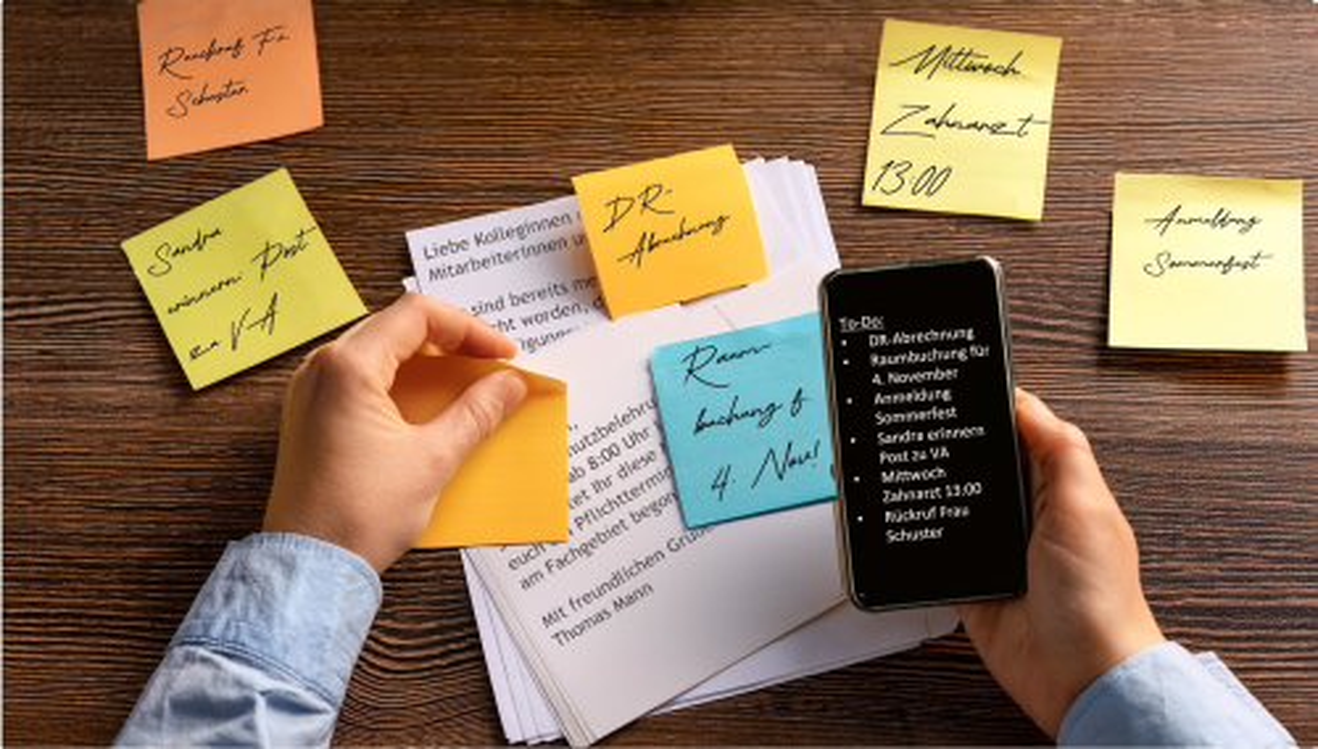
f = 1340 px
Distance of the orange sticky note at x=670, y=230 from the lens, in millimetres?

Roughly 581mm from the viewpoint.

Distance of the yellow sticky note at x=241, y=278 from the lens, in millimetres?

Roughly 586mm from the viewpoint.

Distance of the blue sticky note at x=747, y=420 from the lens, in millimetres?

Roughly 562mm from the viewpoint.

